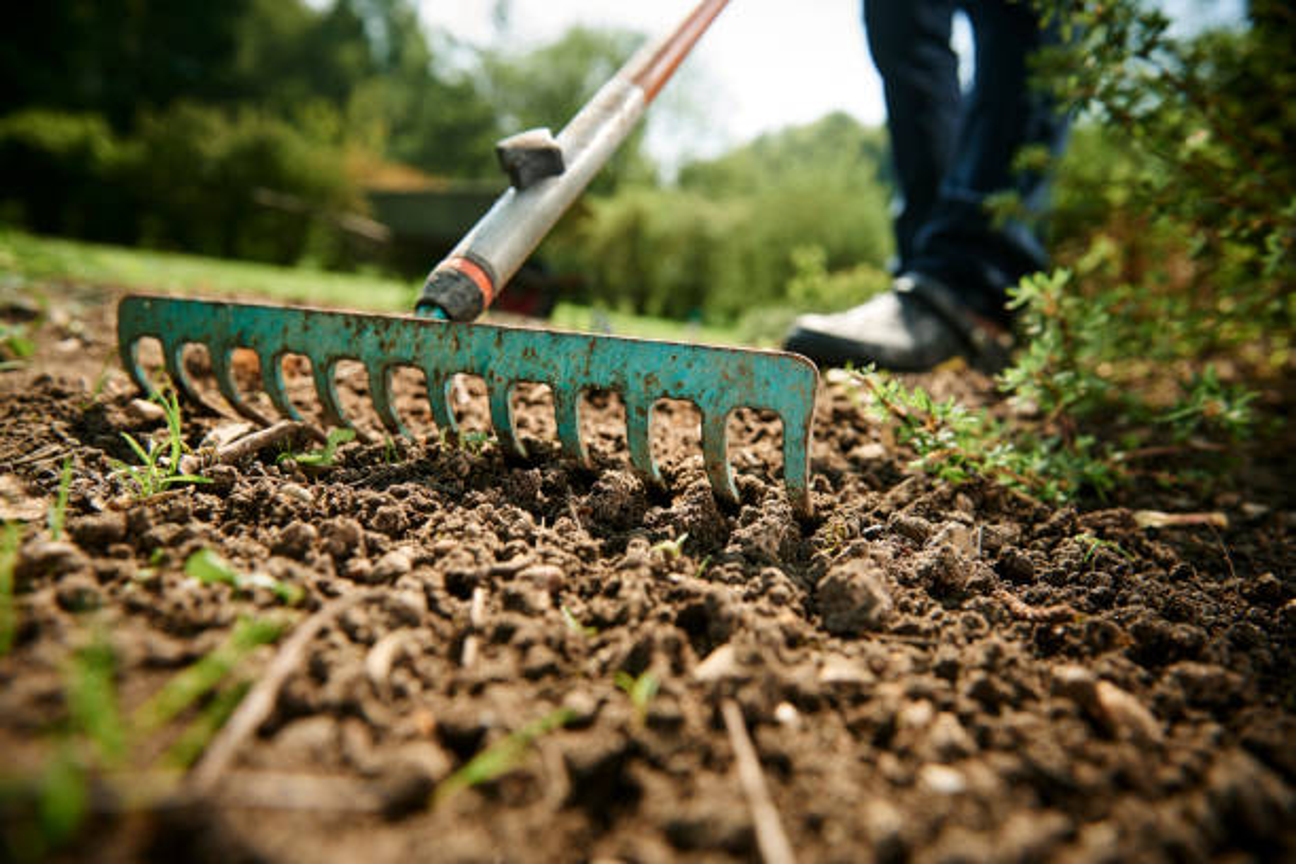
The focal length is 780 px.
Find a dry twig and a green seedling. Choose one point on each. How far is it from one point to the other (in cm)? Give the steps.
Dry twig: at (265, 695), depth ≈ 25.3 cm
Green seedling: at (204, 674), depth ≈ 25.1 cm
Gap across the image ≈ 2.0 cm
Depth gap = 25.3 - 25.1 = 0.2 cm
Straight-line distance = sqrt(gap across the image^2 + depth gap^2) = sqrt(2.0^2 + 0.2^2) = 2.0 cm
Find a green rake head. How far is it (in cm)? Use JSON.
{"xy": [486, 361], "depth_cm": 44.2}
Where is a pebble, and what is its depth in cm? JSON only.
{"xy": [1108, 706], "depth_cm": 28.8}
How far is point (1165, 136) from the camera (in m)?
0.573
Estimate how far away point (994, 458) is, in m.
0.451
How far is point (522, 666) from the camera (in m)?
0.298
